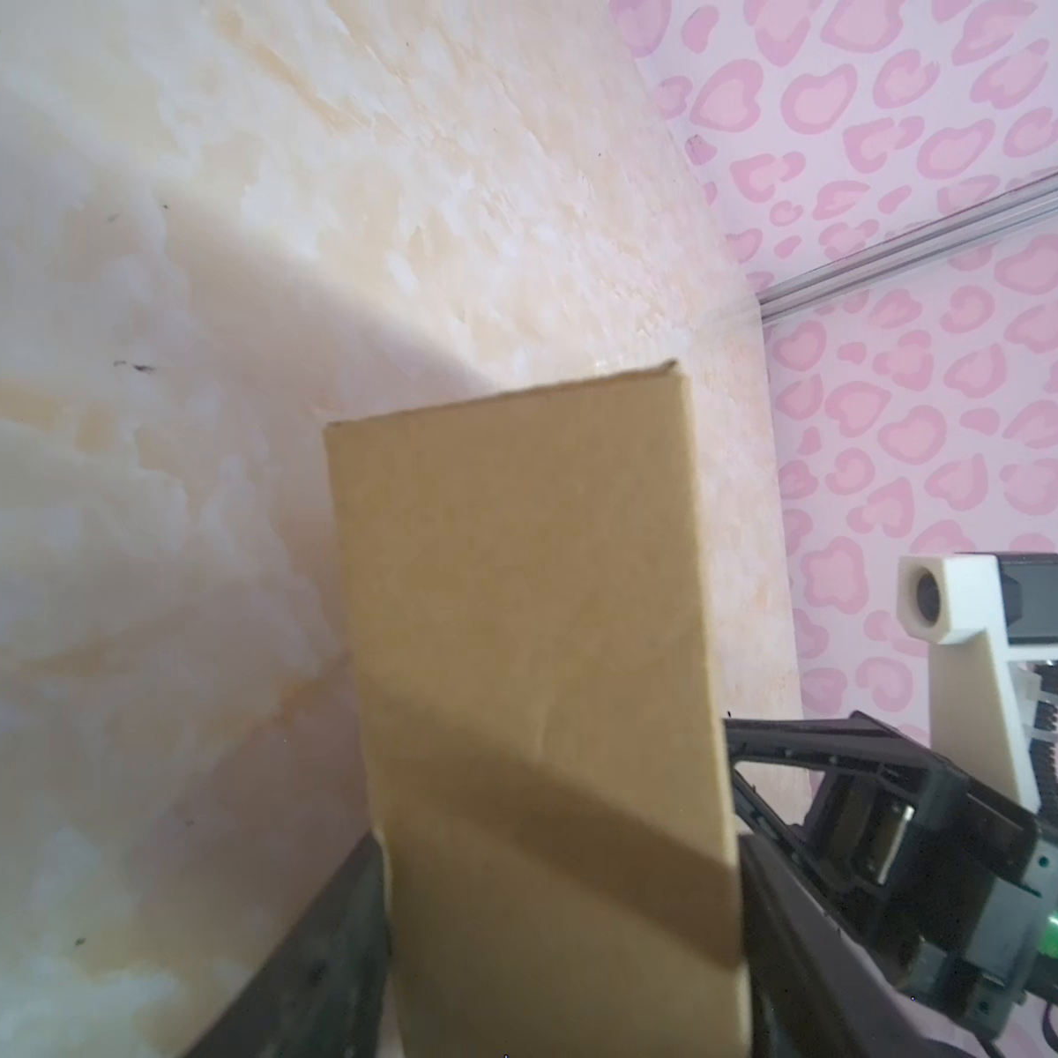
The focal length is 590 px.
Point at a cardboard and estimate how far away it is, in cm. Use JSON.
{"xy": [518, 509], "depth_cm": 7.8}
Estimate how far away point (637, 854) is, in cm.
7.9
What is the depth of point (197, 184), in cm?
17.5
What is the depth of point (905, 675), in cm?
67.7
